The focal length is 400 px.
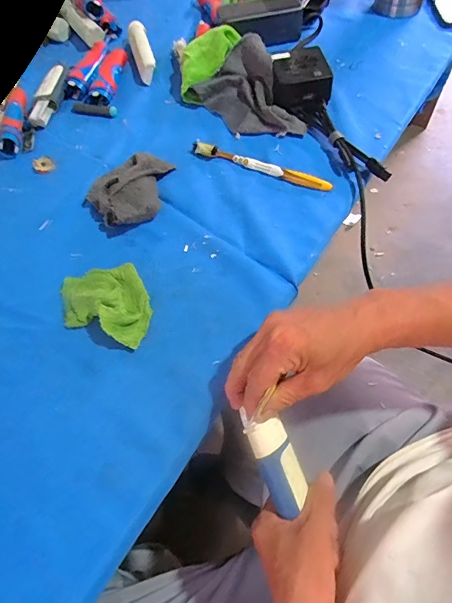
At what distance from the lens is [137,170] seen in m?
0.477

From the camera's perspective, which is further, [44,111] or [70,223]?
[44,111]

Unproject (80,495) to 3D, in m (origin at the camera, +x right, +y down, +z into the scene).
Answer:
(-0.126, 0.169, 0.345)

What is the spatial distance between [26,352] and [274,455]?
27.2cm

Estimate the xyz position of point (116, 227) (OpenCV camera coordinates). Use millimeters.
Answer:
(-130, -88, 471)

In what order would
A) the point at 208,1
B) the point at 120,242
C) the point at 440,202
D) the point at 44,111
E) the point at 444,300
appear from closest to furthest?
the point at 444,300 → the point at 120,242 → the point at 44,111 → the point at 208,1 → the point at 440,202

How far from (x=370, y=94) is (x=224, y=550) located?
2.982ft

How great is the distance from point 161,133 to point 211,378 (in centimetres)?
36.2

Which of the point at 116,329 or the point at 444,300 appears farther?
the point at 116,329

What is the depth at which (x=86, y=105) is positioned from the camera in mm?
582

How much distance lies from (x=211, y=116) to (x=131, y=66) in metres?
0.182

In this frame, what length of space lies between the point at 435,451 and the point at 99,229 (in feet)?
1.408

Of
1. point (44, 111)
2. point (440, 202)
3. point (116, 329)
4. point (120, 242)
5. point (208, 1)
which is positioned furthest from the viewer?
point (440, 202)

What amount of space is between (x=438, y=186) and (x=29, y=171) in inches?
47.76

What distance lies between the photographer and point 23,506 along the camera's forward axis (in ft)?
1.121

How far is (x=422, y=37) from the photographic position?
614mm

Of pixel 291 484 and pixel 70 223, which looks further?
pixel 70 223

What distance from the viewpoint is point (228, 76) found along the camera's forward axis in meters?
0.559

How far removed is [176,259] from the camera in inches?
17.70

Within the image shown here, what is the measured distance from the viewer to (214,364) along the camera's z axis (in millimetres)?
388

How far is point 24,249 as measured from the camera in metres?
0.477

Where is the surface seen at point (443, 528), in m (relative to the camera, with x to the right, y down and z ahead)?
(0.149, 0.155, 0.271)

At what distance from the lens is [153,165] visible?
0.489m
